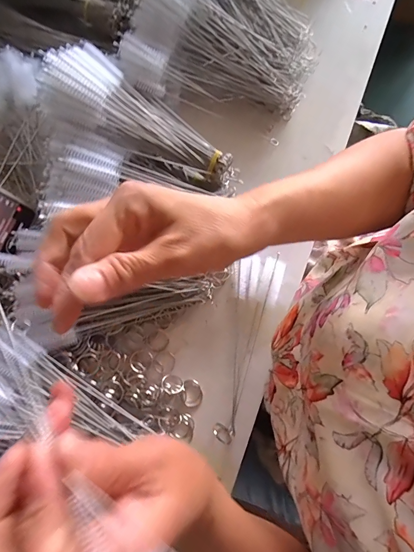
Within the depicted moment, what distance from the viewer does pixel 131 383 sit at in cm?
38.0

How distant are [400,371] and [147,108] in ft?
1.138

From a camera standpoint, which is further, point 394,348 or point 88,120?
point 88,120

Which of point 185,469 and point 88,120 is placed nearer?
point 185,469

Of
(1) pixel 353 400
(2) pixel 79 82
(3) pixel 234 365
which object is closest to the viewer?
(1) pixel 353 400

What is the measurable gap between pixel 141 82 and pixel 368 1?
0.362m

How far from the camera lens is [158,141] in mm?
364

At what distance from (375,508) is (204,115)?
0.413m

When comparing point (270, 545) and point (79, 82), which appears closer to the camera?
point (270, 545)

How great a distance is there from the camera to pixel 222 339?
0.400 metres

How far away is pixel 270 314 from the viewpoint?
1.313ft

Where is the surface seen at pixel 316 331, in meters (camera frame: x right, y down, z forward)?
(0.082, 0.041, 0.259)

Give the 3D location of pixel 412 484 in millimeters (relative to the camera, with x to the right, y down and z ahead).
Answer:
(111, 112, 188)

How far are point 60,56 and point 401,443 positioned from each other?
15.83 inches

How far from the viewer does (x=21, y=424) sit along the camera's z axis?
0.331 meters

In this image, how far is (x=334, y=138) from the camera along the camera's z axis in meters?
0.452

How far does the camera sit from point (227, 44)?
0.413 meters

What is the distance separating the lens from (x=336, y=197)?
0.849 ft

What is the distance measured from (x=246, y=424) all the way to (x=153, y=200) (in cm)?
29.7

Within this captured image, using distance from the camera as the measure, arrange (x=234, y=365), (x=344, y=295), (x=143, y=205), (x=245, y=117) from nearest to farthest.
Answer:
(x=143, y=205)
(x=344, y=295)
(x=234, y=365)
(x=245, y=117)

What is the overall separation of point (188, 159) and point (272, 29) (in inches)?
8.47

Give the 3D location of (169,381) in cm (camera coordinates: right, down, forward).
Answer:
(-4.2, 11.7, 38.8)

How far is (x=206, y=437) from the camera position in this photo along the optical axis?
37.7cm
